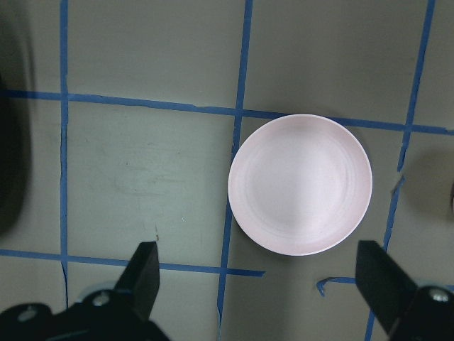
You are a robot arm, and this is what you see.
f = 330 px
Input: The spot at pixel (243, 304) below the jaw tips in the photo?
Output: Yes.
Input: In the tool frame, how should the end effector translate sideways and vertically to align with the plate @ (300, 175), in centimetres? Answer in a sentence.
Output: You'd move 8 cm right and 4 cm down.
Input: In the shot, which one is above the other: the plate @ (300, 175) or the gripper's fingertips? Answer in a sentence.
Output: In the shot, the plate @ (300, 175) is above the gripper's fingertips.
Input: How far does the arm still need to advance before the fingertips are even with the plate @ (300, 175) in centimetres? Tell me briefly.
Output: Around 31 cm forward.
